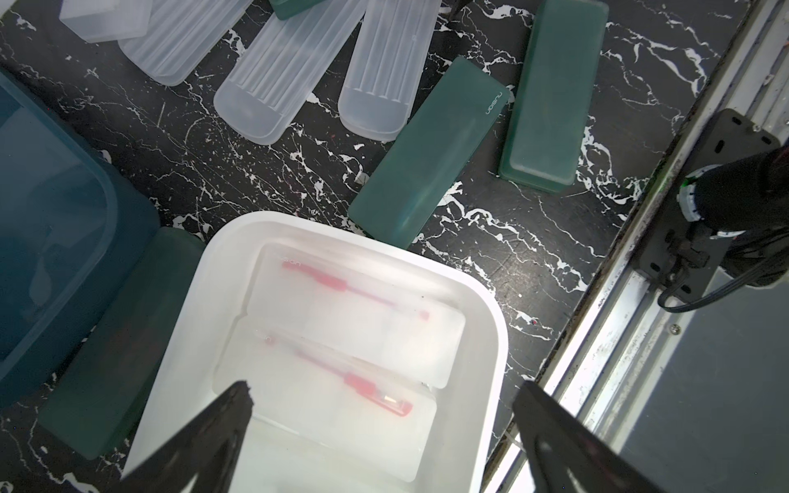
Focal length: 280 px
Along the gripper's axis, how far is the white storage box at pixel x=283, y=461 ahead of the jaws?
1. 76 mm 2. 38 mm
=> 1.
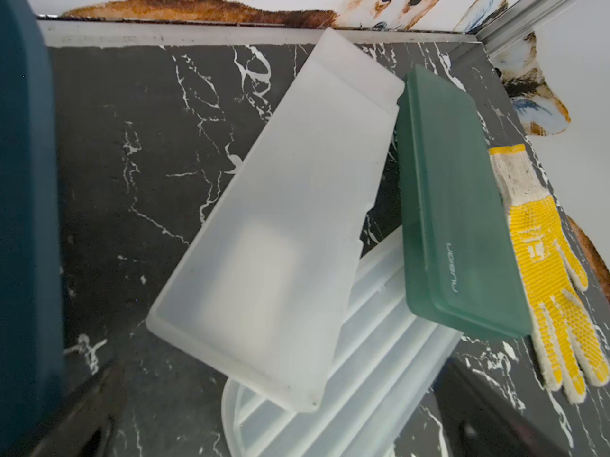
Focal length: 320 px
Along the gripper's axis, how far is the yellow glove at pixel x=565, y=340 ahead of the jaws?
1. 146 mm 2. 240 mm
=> 1.
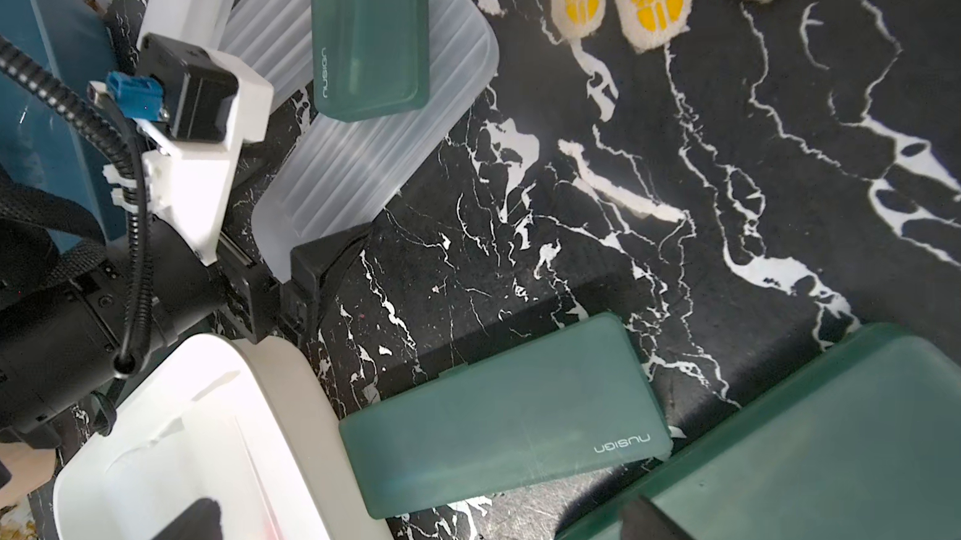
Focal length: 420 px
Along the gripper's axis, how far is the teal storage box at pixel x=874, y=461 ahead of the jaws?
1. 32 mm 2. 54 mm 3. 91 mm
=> 2.
